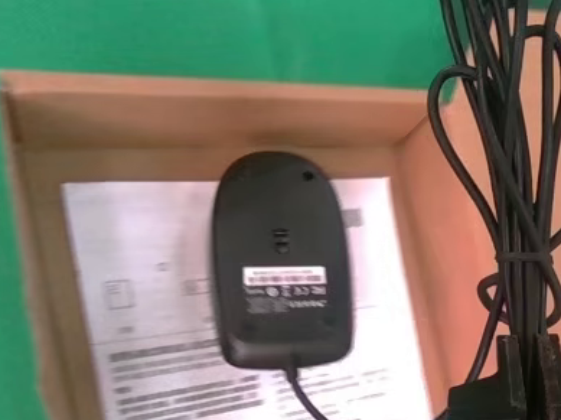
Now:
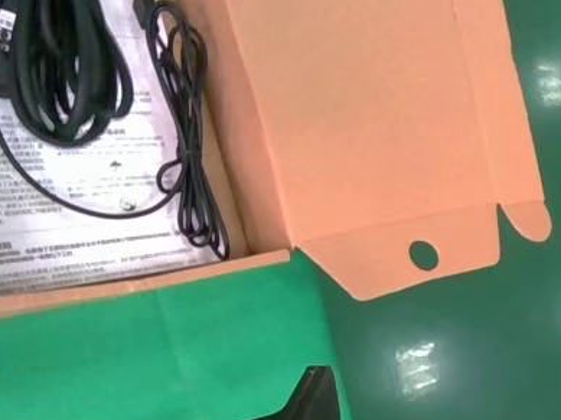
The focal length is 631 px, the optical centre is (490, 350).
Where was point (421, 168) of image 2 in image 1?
out of view
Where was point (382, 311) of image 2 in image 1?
out of view
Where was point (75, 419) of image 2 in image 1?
out of view
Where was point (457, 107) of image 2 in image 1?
out of view
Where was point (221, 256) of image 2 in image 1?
out of view
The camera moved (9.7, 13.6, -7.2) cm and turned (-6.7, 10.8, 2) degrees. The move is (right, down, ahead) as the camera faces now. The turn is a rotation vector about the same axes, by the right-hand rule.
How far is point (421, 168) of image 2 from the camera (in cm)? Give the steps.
In image 1: out of view, so can't triangulate
Estimated depth ≈ 47.2 cm
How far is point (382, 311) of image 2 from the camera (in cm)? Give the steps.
In image 1: out of view, so can't triangulate
Estimated depth ≈ 50.7 cm
